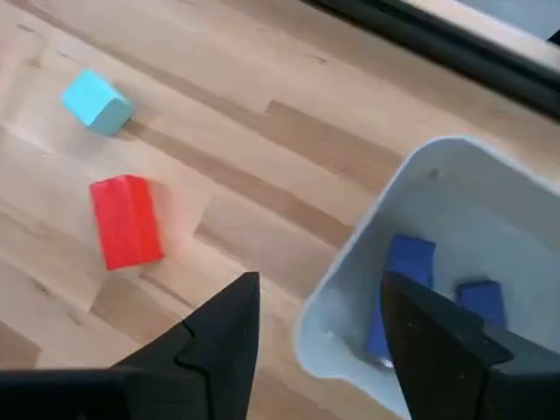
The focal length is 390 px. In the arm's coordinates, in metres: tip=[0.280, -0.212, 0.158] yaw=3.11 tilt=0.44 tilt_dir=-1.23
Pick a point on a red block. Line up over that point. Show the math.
Red block: at (126, 223)
Where the gripper would land: (343, 257)
Gap right in the image ≈ -0.143 m
Gap up in the image ≈ 0.023 m
Image right, in the arm's axes = (cos(yaw), sin(yaw)) = (cos(3.11), sin(3.11)) = (-1.000, 0.032)
Image up, in the arm's axes = (-sin(yaw), cos(yaw)) = (-0.032, -1.000)
Move = gap right · image right + gap up · image up = -0.143 · (-1.000, 0.032) + 0.023 · (-0.032, -1.000) = (0.142, -0.028) m
Target = tip + move = (0.280, -0.212) + (0.142, -0.028) = (0.422, -0.240) m
Distance to move = √(0.142² + (-0.028)²) = 0.145 m
Lined up to begin with (within 0.02 m)? 0.145 ≥ 0.02, so no
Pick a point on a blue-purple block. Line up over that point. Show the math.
Blue-purple block: at (478, 295)
Where the gripper would land: (343, 257)
Gap right in the image ≈ 0.086 m
Gap up in the image ≈ -0.023 m
Image right, in the arm's axes = (cos(yaw), sin(yaw)) = (cos(3.11), sin(3.11)) = (-1.000, 0.032)
Image up, in the arm's axes = (-sin(yaw), cos(yaw)) = (-0.032, -1.000)
Move = gap right · image right + gap up · image up = 0.086 · (-1.000, 0.032) + (-0.023) · (-0.032, -1.000) = (-0.085, 0.026) m
Target = tip + move = (0.280, -0.212) + (-0.085, 0.026) = (0.195, -0.186) m
Distance to move = √((-0.085)² + 0.026²) = 0.089 m
Lined up to begin with (within 0.02 m)? 0.089 ≥ 0.02, so no
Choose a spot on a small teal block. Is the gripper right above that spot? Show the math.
Small teal block: at (97, 103)
Where the gripper would land: (343, 257)
Gap right in the image ≈ -0.164 m
Gap up in the image ≈ 0.105 m
Image right, in the arm's axes = (cos(yaw), sin(yaw)) = (cos(3.11), sin(3.11)) = (-1.000, 0.032)
Image up, in the arm's axes = (-sin(yaw), cos(yaw)) = (-0.032, -1.000)
Move = gap right · image right + gap up · image up = -0.164 · (-1.000, 0.032) + 0.105 · (-0.032, -1.000) = (0.161, -0.110) m
Target = tip + move = (0.280, -0.212) + (0.161, -0.110) = (0.441, -0.322) m
Distance to move = √(0.161² + (-0.110)²) = 0.195 m
Lined up (within 0.02 m)? 0.195 ≥ 0.02, so no
